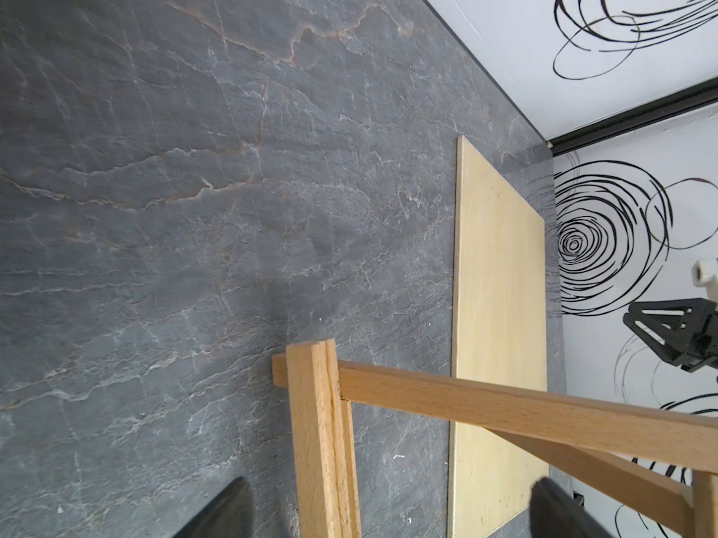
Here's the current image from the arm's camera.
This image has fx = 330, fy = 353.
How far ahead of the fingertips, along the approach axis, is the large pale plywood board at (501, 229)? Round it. approx. 0.41 meters
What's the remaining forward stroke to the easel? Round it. approx. 0.05 meters
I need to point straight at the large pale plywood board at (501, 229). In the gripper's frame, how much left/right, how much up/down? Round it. right: 0.16 meters / down: 0.04 meters
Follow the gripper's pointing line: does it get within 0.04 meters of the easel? no
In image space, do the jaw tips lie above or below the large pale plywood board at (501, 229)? below
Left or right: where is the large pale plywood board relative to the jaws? right
